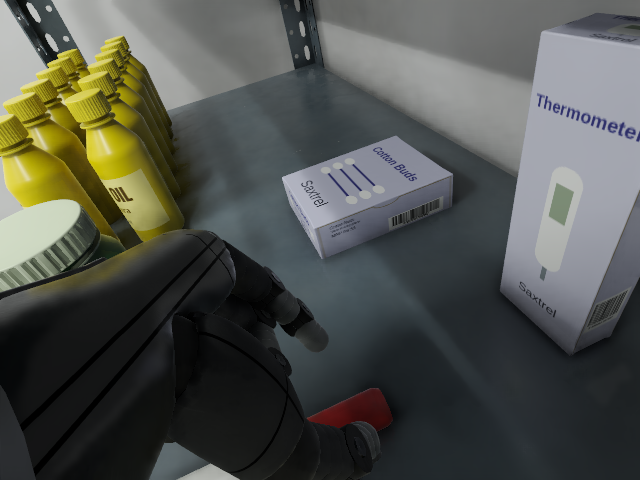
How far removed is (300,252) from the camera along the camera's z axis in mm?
284

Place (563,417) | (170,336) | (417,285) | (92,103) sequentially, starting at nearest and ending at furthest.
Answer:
1. (170,336)
2. (563,417)
3. (417,285)
4. (92,103)

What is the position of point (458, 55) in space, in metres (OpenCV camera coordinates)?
(0.119, -0.158, 0.320)

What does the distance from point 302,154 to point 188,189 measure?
0.128 metres

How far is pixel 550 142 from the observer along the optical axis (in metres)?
0.146

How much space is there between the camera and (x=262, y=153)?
1.411 ft

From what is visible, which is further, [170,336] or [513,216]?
[513,216]

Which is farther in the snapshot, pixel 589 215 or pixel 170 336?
pixel 589 215

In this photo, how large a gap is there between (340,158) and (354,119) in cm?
15.2

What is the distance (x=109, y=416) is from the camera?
52mm

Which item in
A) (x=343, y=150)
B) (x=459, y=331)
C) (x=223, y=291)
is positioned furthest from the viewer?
(x=343, y=150)

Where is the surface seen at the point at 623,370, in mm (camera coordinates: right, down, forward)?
(142, 61, 174)

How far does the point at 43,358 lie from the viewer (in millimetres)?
51

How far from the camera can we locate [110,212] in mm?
367

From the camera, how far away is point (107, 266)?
0.078m

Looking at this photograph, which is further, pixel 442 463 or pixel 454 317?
pixel 454 317

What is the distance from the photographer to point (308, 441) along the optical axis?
3.48 inches

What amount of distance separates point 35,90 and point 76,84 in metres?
0.120

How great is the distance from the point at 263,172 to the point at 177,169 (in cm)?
11.6

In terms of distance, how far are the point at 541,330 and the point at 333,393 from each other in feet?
0.376

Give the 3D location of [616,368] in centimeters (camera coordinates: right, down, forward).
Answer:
(13.9, 6.0, 17.5)

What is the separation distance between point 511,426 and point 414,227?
0.147 meters

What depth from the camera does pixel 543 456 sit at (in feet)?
0.508
